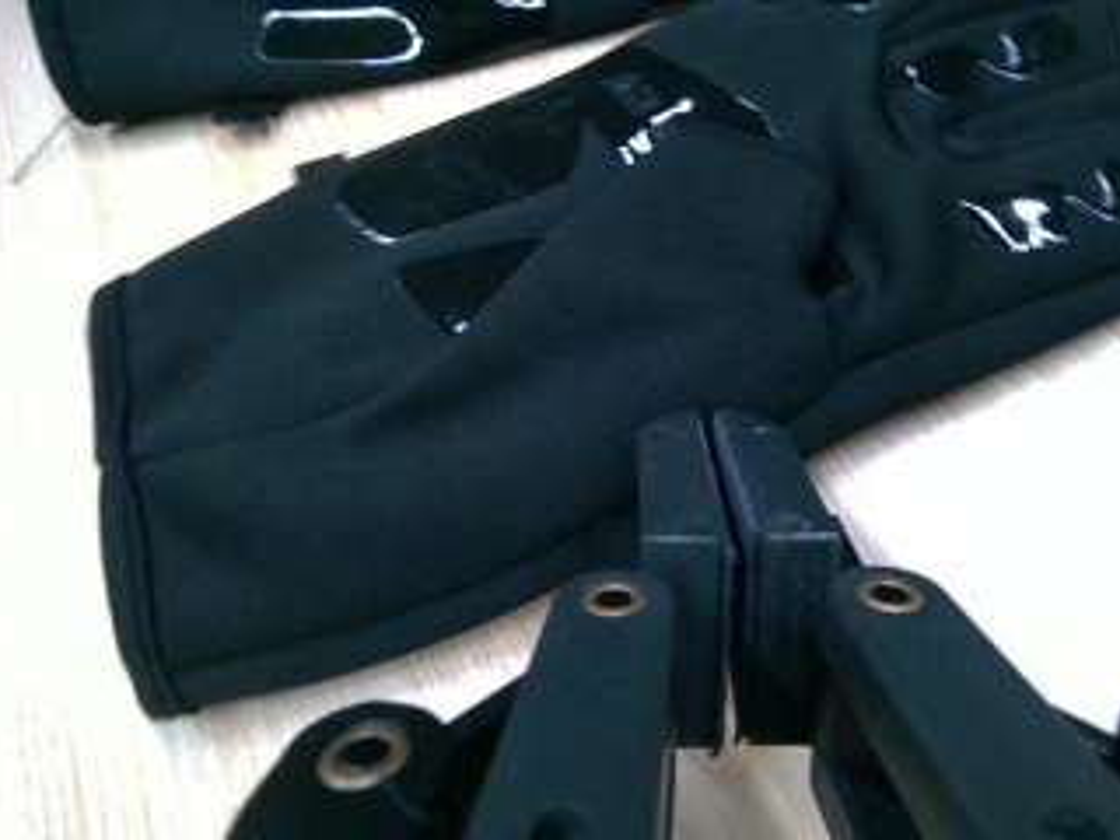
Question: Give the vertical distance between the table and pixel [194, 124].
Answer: Approx. 0.0 centimetres

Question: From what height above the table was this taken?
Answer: Approx. 11.1 centimetres

